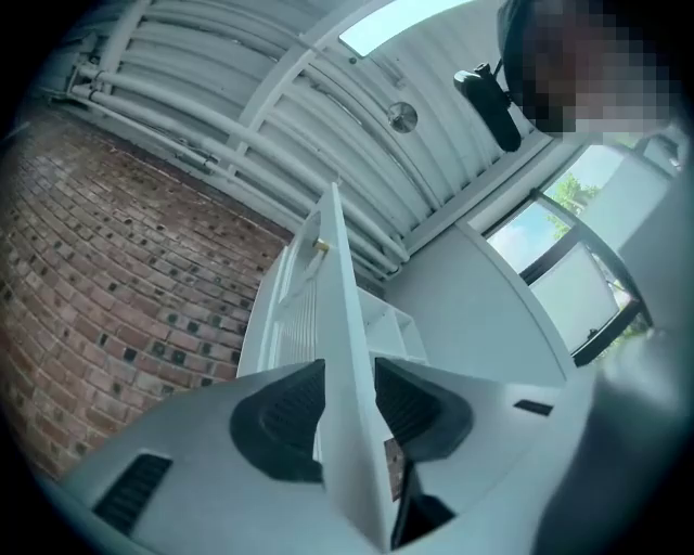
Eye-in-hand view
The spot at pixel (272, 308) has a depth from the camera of 40.5 cm.
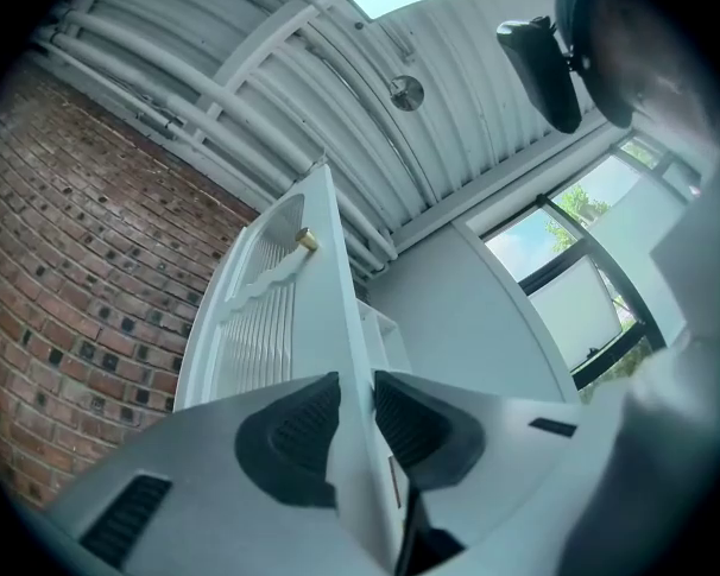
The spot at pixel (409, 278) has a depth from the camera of 159.8 cm.
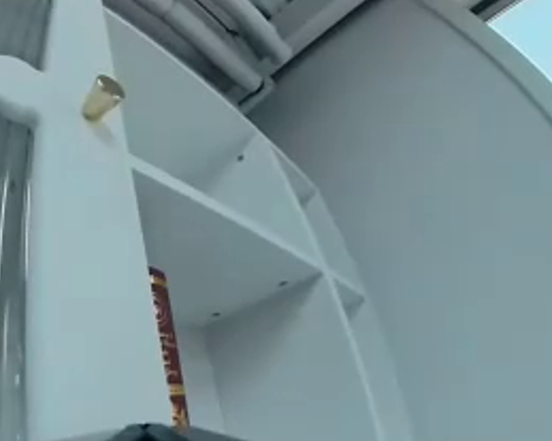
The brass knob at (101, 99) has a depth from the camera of 15.1 cm.
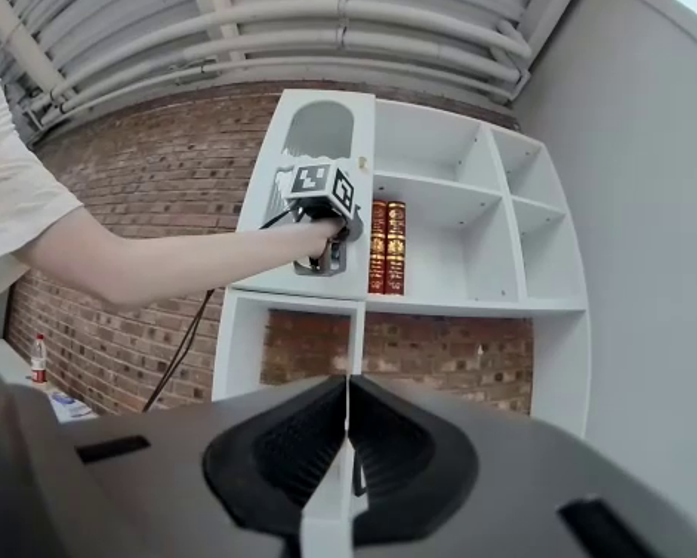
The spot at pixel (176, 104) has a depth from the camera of 98.7 cm.
